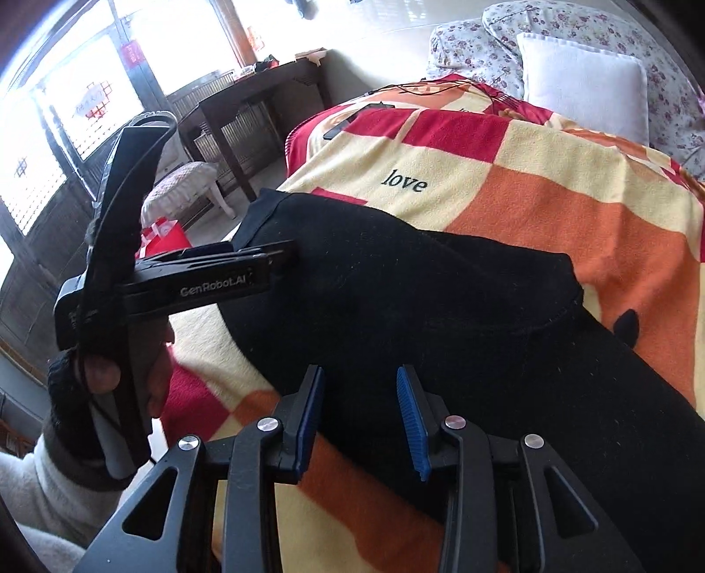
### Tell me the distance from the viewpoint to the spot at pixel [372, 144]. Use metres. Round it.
0.30m

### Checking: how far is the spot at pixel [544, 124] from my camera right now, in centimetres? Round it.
42cm

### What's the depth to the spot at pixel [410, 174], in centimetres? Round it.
26cm

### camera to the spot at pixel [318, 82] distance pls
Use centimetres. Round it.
136cm

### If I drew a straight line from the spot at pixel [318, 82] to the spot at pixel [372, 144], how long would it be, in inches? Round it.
66in

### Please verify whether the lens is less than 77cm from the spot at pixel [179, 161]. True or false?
false

